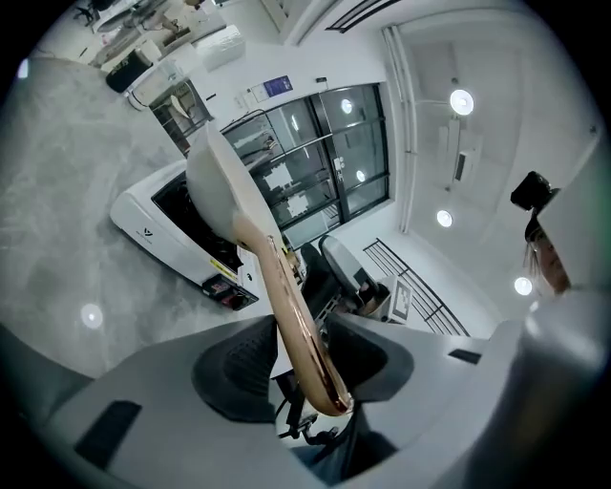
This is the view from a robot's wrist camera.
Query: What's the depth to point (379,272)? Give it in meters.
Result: Close to 4.072 meters.
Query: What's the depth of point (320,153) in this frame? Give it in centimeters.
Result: I'd say 281.2 centimeters.
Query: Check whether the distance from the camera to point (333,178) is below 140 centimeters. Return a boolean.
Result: false
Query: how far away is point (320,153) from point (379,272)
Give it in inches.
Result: Roughly 145.4 inches in a straight line.
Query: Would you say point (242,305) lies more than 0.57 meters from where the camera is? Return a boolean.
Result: false
